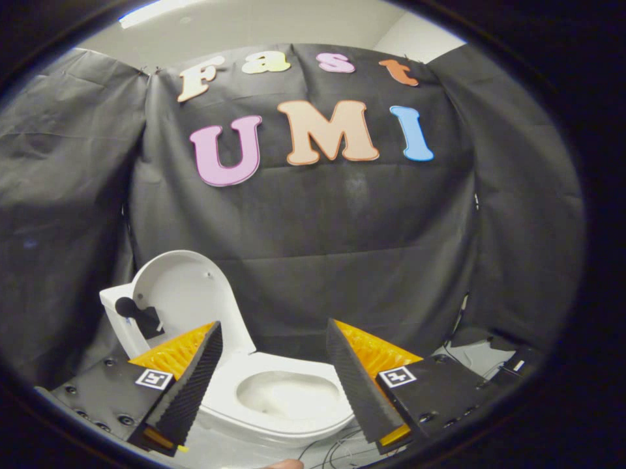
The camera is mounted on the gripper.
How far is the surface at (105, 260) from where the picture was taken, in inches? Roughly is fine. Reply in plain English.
The distance from the camera to the surface at (105, 260) is 20 inches.

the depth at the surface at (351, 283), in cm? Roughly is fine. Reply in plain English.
The surface at (351, 283) has a depth from the camera of 77 centimeters.

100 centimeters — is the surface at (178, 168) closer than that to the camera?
yep

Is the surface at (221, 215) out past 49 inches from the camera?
nope

